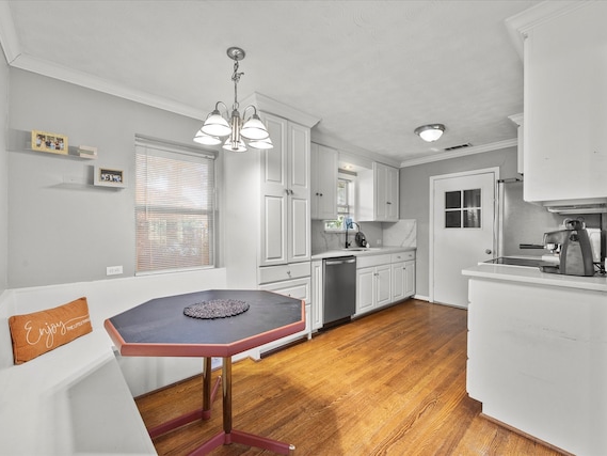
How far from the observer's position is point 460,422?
1.87 m

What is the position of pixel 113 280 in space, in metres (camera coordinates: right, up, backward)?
(-1.50, -0.41, -2.21)

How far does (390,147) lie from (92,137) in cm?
369

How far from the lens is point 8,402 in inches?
48.9

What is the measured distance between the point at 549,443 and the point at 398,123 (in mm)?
2970

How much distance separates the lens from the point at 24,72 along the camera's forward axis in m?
1.95

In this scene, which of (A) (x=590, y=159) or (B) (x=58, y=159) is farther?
(B) (x=58, y=159)

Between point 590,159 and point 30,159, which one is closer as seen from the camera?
point 590,159

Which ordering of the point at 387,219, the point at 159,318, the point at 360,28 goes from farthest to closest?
the point at 387,219 → the point at 360,28 → the point at 159,318

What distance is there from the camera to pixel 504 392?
183 centimetres

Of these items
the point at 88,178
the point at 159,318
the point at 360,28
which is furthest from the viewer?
the point at 88,178

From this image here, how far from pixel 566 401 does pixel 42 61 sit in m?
3.91

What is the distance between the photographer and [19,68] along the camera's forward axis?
1.93 m

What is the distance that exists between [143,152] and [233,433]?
2.32 metres

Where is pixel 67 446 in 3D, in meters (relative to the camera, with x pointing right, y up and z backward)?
(-0.86, -0.80, -1.02)

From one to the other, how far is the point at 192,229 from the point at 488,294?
2.54 meters

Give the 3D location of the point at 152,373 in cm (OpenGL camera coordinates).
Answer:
(-116, -111, -216)

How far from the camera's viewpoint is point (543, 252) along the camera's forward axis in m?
3.88

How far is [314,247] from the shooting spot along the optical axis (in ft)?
13.4

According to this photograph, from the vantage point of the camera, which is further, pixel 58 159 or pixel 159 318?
pixel 58 159

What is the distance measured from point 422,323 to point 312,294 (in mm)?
1612

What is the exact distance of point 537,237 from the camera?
3814 mm

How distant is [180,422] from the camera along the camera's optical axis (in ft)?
5.75
